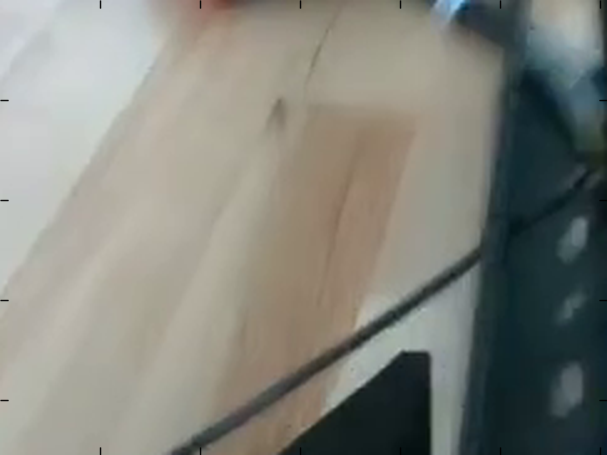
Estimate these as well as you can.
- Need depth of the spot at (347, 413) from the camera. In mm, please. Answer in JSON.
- {"result_mm": 83}
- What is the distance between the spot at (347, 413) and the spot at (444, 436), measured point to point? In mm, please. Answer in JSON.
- {"result_mm": 119}
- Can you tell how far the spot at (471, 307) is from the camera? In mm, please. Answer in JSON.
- {"result_mm": 218}
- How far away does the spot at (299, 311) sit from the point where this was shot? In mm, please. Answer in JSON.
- {"result_mm": 222}
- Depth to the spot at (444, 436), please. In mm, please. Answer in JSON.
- {"result_mm": 194}
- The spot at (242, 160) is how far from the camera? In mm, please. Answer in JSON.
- {"result_mm": 262}
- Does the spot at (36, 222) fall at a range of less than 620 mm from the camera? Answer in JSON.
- {"result": true}
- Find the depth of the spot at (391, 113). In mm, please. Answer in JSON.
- {"result_mm": 271}
